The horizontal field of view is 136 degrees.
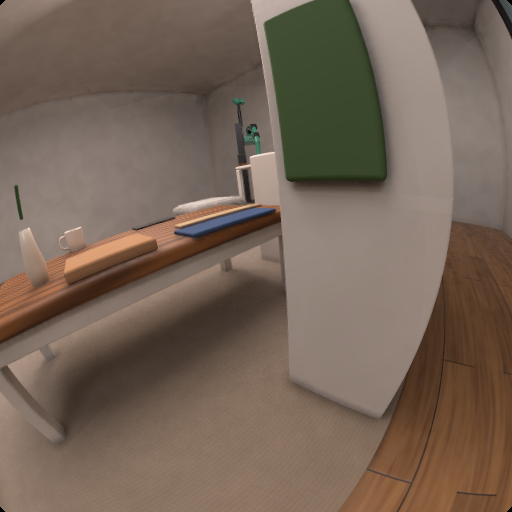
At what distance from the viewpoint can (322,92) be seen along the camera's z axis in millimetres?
243

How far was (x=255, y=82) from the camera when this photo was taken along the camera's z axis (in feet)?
10.705

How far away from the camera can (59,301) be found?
0.328 m

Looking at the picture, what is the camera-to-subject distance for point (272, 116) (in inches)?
13.20

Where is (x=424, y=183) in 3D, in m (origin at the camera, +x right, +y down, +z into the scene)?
(0.226, -0.097, 0.216)

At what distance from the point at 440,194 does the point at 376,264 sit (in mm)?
149

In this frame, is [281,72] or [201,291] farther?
[201,291]

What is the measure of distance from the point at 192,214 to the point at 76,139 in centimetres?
371.0

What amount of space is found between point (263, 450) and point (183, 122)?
17.449 feet

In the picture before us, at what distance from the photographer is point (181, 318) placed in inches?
37.16

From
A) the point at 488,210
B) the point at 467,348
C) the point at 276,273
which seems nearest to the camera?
the point at 467,348

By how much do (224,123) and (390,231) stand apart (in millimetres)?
4958

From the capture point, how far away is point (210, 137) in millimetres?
4620

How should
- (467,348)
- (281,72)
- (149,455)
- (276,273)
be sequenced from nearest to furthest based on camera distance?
(281,72), (149,455), (467,348), (276,273)

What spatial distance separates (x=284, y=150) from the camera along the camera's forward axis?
12.89 inches

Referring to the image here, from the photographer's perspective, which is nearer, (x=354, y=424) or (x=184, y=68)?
(x=354, y=424)

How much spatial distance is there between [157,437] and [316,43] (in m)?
0.911

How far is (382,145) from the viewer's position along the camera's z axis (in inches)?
8.91

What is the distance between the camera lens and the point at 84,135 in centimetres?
260.1

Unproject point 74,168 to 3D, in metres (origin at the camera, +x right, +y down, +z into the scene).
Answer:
(-3.210, -1.547, 2.642)

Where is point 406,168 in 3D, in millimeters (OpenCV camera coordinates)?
(204, -119, 227)

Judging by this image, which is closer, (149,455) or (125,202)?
(149,455)

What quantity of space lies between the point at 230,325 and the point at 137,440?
0.583 meters
